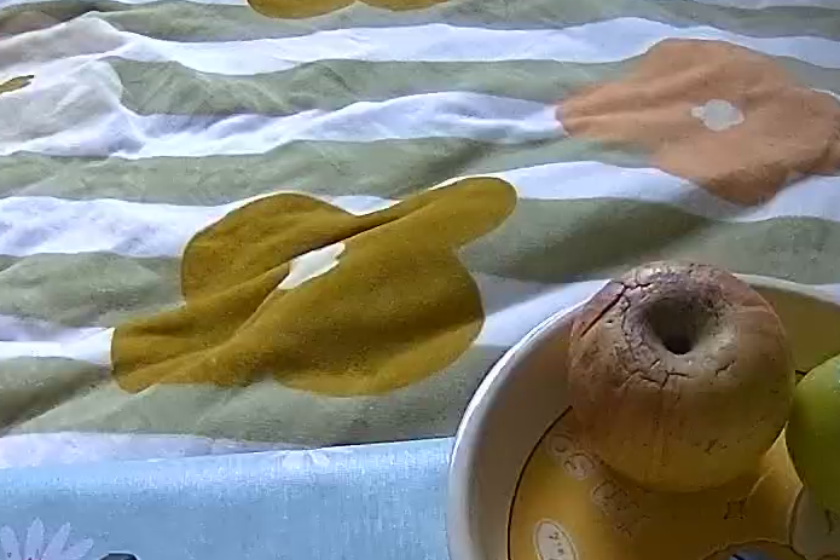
Q: If the arm was aimed at the green fruit seen at (820, 444) but stopped at the brown apple, on which side of its target did it miss, right or left?
[1] left
[2] right
A: 1
Q: Would the brown apple survive a crop that discards the right half of the image?
[1] no
[2] yes
A: 1
Q: Suppose the gripper picks items starting from the bottom of the frame and working up. Which of the brown apple or the green fruit seen at (820, 444) does it pick second?
[1] the green fruit
[2] the brown apple
A: 2
Q: Plotting raw top-origin pixel (x, y) centers on a standard y-up chart, which point sits nearer the chart's top, the brown apple or the green fruit seen at (820, 444)?
[1] the green fruit
[2] the brown apple
A: 1
Q: Which way should the green fruit seen at (820, 444) slide to reach the nearer side edge of the photo, left or right?
[1] left
[2] right
A: 2
